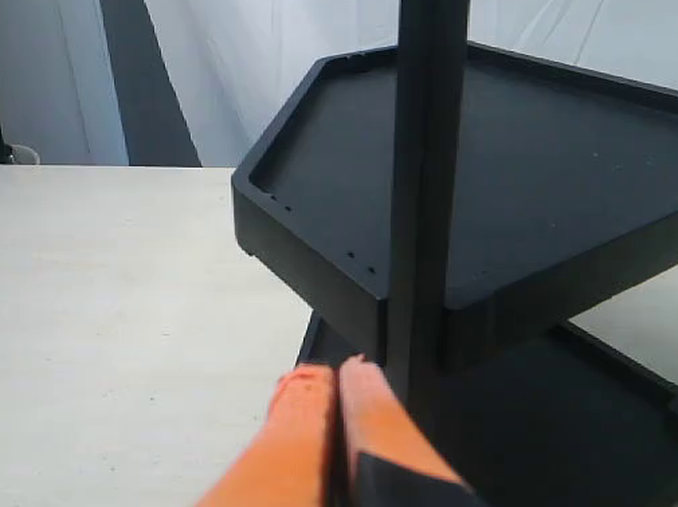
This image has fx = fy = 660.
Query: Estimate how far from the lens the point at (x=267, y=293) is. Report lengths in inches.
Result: That's 20.3 in.
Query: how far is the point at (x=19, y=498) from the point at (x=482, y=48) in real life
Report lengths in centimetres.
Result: Looks like 37.7 cm.
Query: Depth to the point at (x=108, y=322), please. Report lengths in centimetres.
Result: 48.1 cm, roughly.
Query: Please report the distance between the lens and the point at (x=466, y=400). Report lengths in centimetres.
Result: It's roughly 40.4 cm from the lens.
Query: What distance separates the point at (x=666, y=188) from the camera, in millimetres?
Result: Estimated at 279 mm.
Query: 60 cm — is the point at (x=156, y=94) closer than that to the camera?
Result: Nope.
